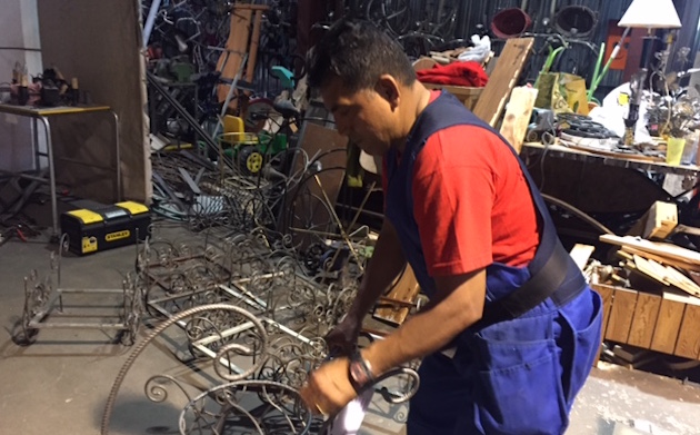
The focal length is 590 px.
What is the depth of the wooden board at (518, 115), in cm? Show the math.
Edge pixels: (532, 86), (514, 148)
Physical span ≈ 34.3 cm
Span in the image = √((532 - 514)² + (148 - 86)²) = 65 px
Depth = focal length · physical span / span in the image = 590 · 34.3 / 65 = 311.3 cm
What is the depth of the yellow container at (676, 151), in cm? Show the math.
Edge pixels: (677, 137), (674, 165)
Physical span ≈ 14.0 cm
Span in the image = √((677 - 674)² + (165 - 137)²) = 28 px
Depth = focal length · physical span / span in the image = 590 · 14.0 / 28 = 295.0 cm
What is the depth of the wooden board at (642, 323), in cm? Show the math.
Edge pixels: (650, 293), (638, 347)
Physical span ≈ 24.2 cm
Span in the image = √((650 - 638)² + (347 - 293)²) = 55 px
Depth = focal length · physical span / span in the image = 590 · 24.2 / 55 = 259.6 cm
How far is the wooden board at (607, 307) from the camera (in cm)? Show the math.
Edge pixels: (593, 284), (604, 338)
Physical span ≈ 24.9 cm
Span in the image = √((604 - 593)² + (338 - 284)²) = 55 px
Depth = focal length · physical span / span in the image = 590 · 24.9 / 55 = 267.1 cm
